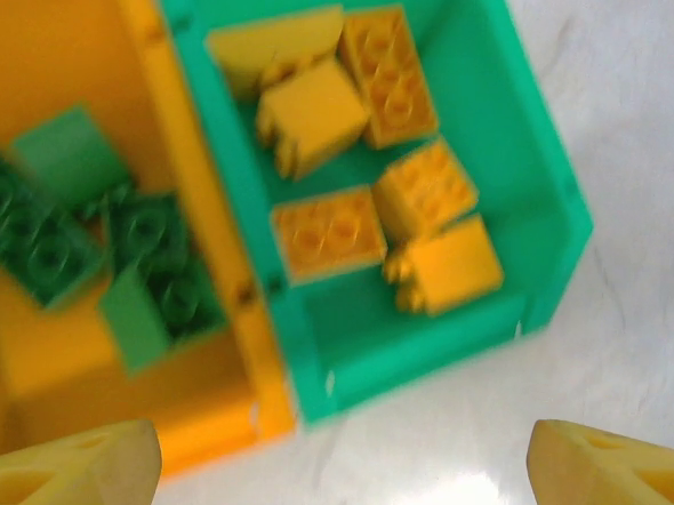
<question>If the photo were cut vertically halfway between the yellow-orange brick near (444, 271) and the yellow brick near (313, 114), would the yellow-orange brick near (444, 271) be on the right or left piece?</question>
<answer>right</answer>
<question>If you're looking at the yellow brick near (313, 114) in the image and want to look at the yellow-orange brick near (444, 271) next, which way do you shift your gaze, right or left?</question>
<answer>right</answer>
